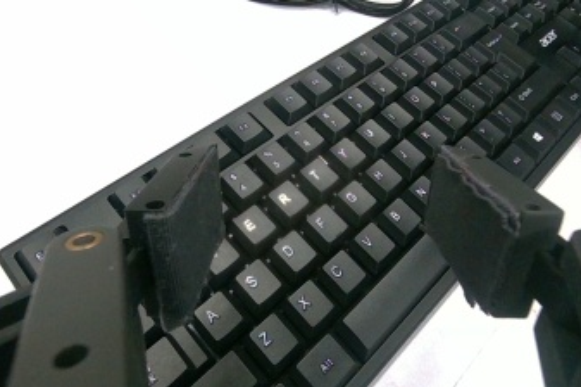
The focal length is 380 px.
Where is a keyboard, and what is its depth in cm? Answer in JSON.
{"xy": [488, 76], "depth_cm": 21.6}
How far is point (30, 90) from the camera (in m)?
0.20
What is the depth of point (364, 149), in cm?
18.2
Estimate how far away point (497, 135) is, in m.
0.19
